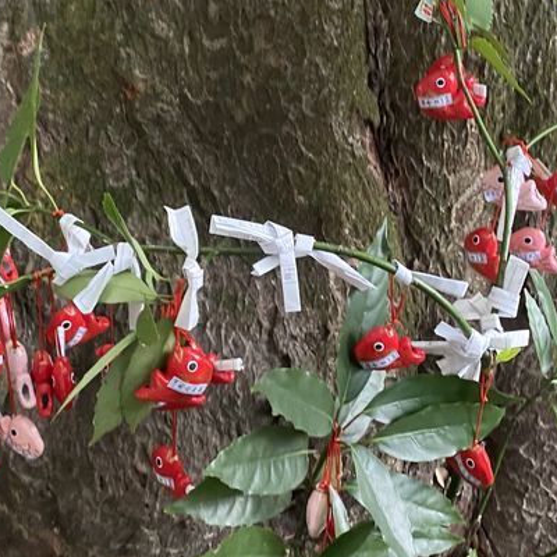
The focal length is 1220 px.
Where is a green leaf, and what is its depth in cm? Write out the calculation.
Pixel: (362, 318)
Edge pixels: (343, 401), (386, 222)
Size in pixels = √((386 - 343)² + (401 - 222)²) = 184 px
Real size ≈ 14.4 cm
Distance = focal length × real size / size in pixels = 1220 × 14.4 / 184 = 95.5 cm
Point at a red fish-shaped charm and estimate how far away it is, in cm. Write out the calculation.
Pixel: (184, 378)
Edge pixels: (139, 400), (215, 357)
Size in pixels = √((215 - 139)² + (400 - 357)²) = 87 px
Real size ≈ 6.4 cm
Distance = focal length × real size / size in pixels = 1220 × 6.4 / 87 = 89.7 cm
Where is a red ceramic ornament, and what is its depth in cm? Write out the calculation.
Pixel: (447, 92)
Edge pixels: (418, 81), (482, 106)
Size in pixels = √((482 - 418)² + (106 - 81)²) = 69 px
Real size ≈ 5.9 cm
Distance = focal length × real size / size in pixels = 1220 × 5.9 / 69 = 104.3 cm
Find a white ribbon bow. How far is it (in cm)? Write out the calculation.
Pixel: (286, 255)
Edge pixels: (212, 220), (371, 288)
Size in pixels = √((371 - 212)² + (288 - 220)²) = 173 px
Real size ≈ 13.0 cm
Distance = focal length × real size / size in pixels = 1220 × 13.0 / 173 = 91.7 cm
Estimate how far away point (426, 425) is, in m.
0.95
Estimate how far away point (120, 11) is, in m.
1.14
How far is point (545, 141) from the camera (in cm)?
123.6
